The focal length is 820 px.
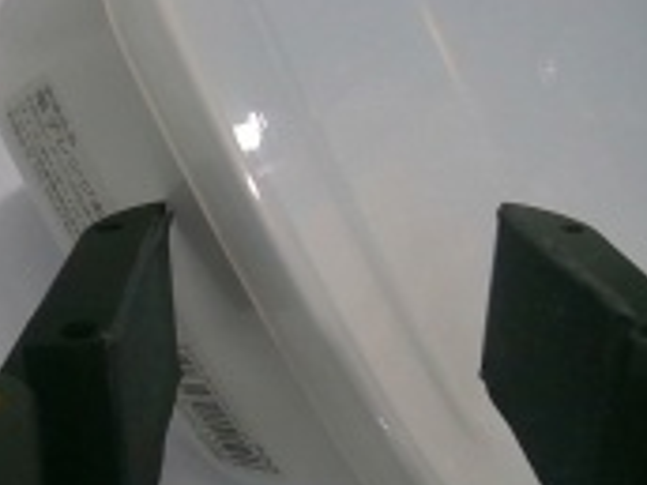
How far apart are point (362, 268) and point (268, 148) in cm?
1.9

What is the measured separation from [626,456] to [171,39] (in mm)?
61

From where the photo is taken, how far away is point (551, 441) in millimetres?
83

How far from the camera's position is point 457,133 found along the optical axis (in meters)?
0.123

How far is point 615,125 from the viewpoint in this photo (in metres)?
0.156

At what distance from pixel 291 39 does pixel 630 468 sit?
0.061 meters

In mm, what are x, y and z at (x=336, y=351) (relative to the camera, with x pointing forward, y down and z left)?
(95, 13, -1)

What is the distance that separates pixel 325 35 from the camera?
0.105 metres

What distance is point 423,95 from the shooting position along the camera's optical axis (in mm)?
118

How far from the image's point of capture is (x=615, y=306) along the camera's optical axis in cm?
7.5

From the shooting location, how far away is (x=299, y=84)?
10.0 cm

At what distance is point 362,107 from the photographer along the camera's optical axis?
10.8 centimetres

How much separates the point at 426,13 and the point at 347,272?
0.150ft

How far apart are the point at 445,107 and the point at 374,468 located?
0.176ft

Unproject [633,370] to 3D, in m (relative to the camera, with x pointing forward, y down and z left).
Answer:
(0.071, 0.011, -0.026)

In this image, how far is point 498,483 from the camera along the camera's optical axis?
0.353 ft

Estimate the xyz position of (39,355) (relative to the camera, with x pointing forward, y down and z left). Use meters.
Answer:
(0.071, 0.010, 0.025)

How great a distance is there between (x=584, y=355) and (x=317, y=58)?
49 millimetres
